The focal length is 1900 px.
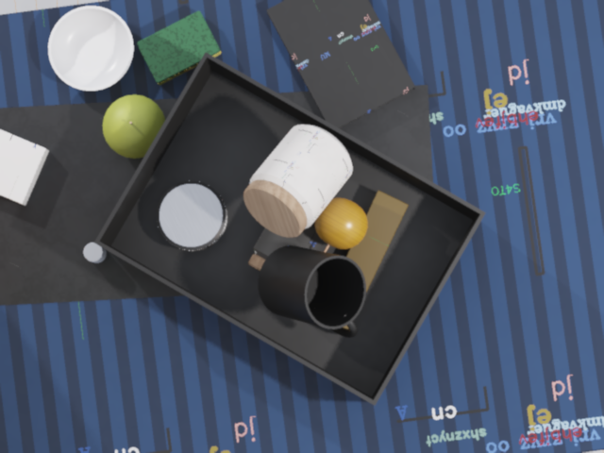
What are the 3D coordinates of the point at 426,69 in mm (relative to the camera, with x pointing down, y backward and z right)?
(-195, -2355, 154)

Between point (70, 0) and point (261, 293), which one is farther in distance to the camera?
point (70, 0)

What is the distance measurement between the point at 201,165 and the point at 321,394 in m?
0.318

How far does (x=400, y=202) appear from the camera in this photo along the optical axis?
7.562 feet

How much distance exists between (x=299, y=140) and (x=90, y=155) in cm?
30.9

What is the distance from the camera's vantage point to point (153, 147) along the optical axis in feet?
7.330

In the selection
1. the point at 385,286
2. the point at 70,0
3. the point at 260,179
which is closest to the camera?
the point at 260,179

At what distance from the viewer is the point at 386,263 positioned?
2.339 metres

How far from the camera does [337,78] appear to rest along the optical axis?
2.335 meters

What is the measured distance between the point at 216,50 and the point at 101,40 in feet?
0.482

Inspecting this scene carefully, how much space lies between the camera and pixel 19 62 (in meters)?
2.364

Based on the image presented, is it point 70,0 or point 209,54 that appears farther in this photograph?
point 70,0

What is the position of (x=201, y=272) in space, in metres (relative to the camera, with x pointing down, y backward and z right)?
(0.056, -2.342, -0.124)

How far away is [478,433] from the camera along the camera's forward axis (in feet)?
7.640

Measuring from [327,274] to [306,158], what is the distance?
155 millimetres

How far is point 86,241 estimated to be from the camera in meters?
2.350

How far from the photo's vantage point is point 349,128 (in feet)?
7.716
